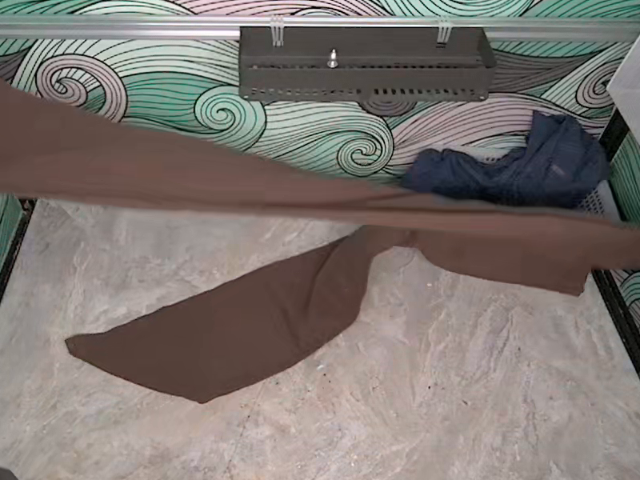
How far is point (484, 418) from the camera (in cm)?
92.8
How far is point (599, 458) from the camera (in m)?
0.89
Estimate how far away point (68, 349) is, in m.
0.99
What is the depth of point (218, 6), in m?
0.98
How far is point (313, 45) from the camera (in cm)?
98.1
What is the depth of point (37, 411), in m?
0.94
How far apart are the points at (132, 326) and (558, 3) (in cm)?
91.2
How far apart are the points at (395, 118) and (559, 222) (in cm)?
53.7
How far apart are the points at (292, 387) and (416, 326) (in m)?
0.26
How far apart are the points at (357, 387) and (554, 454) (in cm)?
31.5
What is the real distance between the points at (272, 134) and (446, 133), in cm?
35.7
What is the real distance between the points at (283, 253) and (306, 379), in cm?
28.1
